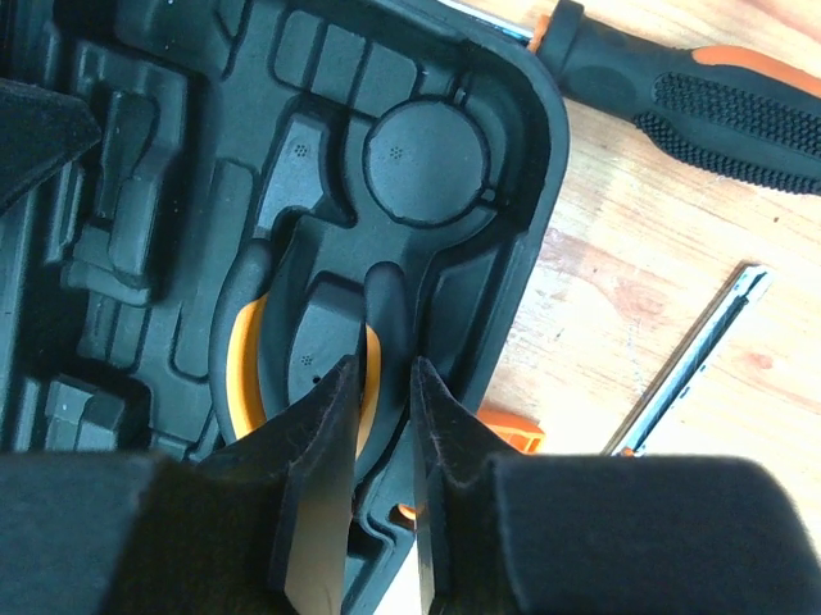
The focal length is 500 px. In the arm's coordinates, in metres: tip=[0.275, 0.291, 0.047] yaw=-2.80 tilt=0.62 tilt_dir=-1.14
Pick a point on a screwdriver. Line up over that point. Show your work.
Screwdriver: pixel (734, 112)
Spot straight below the gripper: (385, 369)
Error right in the picture: about 0.089 m
Error up in the picture: about 0.072 m
Picture right, in the arm's axes = (cos(yaw), sin(yaw)) = (cos(-2.80), sin(-2.80)) = (-0.942, -0.335)
Picture up, in the arm's axes = (-sin(yaw), cos(yaw)) = (0.335, -0.942)
Move = error right * picture right + error up * picture up = 0.089 * (-0.942, -0.335) + 0.072 * (0.335, -0.942) = (-0.060, -0.098) m
New position = tip + move = (0.275, 0.291) + (-0.060, -0.098) = (0.215, 0.193) m
Distance to move = sqrt((-0.060)^2 + (-0.098)^2) = 0.115 m
Already lined up (within 0.02 m)? 0.115 >= 0.02, so no
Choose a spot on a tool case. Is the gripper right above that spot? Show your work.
Tool case: pixel (317, 182)
Spot straight below the gripper: (385, 369)
Error right in the picture: about -0.020 m
Error up in the picture: about 0.054 m
Picture right, in the arm's axes = (cos(yaw), sin(yaw)) = (cos(-2.80), sin(-2.80)) = (-0.942, -0.335)
Picture up, in the arm's axes = (-sin(yaw), cos(yaw)) = (0.335, -0.942)
Move = error right * picture right + error up * picture up = -0.020 * (-0.942, -0.335) + 0.054 * (0.335, -0.942) = (0.037, -0.044) m
New position = tip + move = (0.275, 0.291) + (0.037, -0.044) = (0.312, 0.247) m
Distance to move = sqrt(0.037^2 + (-0.044)^2) = 0.057 m
Lined up (within 0.02 m)? 0.057 >= 0.02, so no
